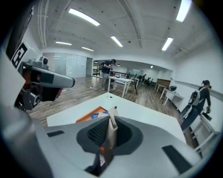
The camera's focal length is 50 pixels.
checking depth order, point <76, 88> or point <80, 113> nearer the camera? point <80, 113>
Measure the straight-line distance from point <68, 68> to the tray at pixel <89, 116>. roughly 5.72 m
Depth comparison between the tray at pixel <89, 116> and point <76, 117>: which is farther? point <76, 117>
What distance is point <67, 90> from the camera at? roughly 2.01 m
